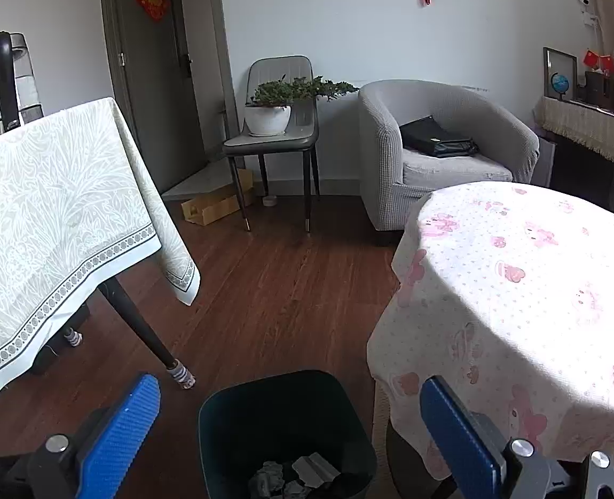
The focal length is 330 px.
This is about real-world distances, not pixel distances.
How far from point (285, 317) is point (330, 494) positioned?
0.593 metres

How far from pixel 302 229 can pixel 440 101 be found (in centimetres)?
95.5

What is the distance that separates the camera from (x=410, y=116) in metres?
1.460

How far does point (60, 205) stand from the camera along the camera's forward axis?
0.368 meters

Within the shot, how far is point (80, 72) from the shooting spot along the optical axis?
1.455 meters

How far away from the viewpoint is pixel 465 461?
0.222 feet

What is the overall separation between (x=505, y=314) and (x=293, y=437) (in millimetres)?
490

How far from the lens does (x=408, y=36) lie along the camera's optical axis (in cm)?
138.4

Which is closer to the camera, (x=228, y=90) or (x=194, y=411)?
(x=194, y=411)

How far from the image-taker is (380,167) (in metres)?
1.113

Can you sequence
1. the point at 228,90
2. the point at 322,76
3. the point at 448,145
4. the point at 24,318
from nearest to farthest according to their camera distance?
the point at 24,318 < the point at 448,145 < the point at 322,76 < the point at 228,90

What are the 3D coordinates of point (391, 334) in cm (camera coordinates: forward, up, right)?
(32.2, -8.6, 8.8)

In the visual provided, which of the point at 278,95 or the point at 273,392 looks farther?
the point at 278,95

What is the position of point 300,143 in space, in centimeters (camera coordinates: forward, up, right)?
(133.9, 44.6, -2.2)

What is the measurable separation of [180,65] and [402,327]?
111.59 inches

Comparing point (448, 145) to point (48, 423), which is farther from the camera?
point (448, 145)

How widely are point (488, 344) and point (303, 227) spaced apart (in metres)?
1.380

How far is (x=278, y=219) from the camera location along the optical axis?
1.674 meters

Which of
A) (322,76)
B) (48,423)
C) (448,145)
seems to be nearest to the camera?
(48,423)

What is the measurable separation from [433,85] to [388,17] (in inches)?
17.03

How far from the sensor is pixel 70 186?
1.247ft

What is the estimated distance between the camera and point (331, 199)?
6.125 feet

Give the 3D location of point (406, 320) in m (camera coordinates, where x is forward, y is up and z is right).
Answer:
(0.304, -0.067, 0.097)
